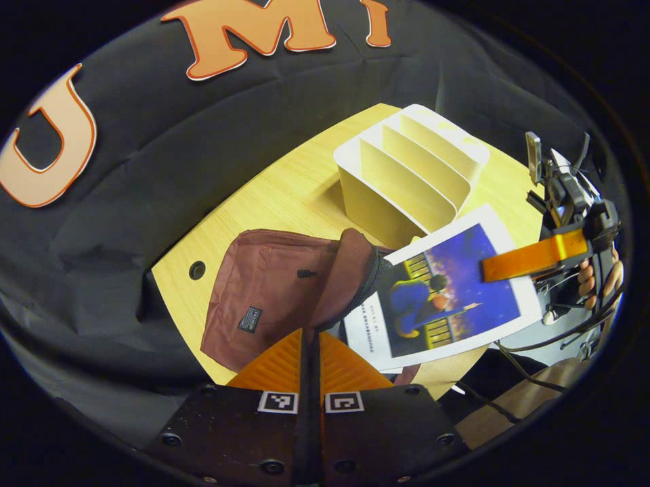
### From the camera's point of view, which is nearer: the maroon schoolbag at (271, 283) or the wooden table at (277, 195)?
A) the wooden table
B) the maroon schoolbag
B)

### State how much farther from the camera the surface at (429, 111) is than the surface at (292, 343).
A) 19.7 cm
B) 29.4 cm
B)

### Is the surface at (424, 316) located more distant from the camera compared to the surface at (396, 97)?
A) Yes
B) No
B)

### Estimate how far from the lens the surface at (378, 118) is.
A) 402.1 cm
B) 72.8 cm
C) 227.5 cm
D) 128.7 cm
B)

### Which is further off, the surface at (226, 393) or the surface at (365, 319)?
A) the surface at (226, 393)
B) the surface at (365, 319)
B)

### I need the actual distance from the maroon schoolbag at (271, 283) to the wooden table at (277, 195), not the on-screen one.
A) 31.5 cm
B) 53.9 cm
A)

